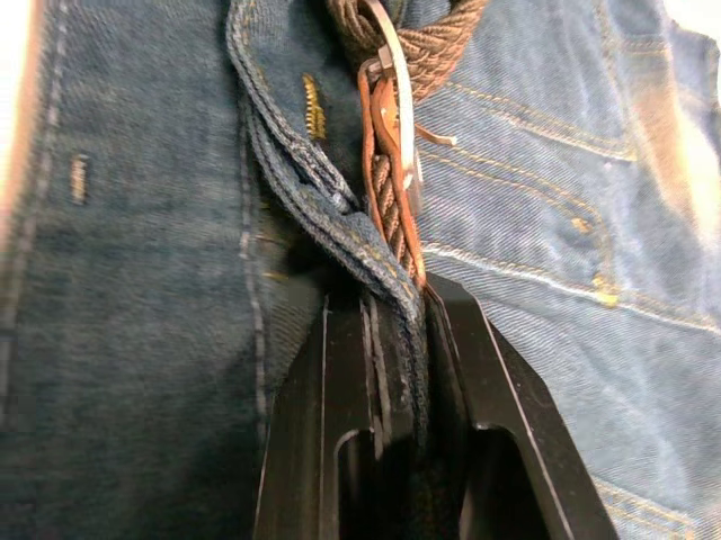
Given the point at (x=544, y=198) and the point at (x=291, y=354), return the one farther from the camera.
The point at (x=544, y=198) is further.

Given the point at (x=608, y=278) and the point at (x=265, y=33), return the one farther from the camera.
The point at (x=608, y=278) is further.

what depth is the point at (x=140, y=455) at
It's about 8.0 centimeters away.

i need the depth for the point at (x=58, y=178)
Estimated at 8.4 centimeters.

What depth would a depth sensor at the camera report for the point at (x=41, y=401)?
About 7.5 centimeters.

